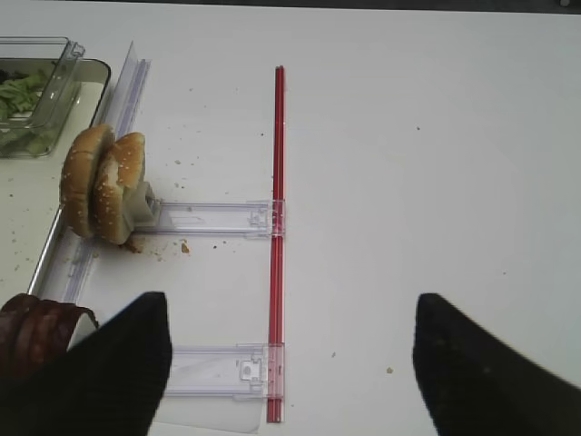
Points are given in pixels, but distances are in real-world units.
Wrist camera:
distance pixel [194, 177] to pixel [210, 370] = 18.7 cm
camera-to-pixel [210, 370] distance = 32.5 cm
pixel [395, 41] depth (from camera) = 58.3 cm
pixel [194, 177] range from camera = 43.4 cm
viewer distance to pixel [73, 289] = 35.8 cm
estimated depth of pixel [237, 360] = 33.0 cm
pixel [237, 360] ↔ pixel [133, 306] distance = 24.3 cm
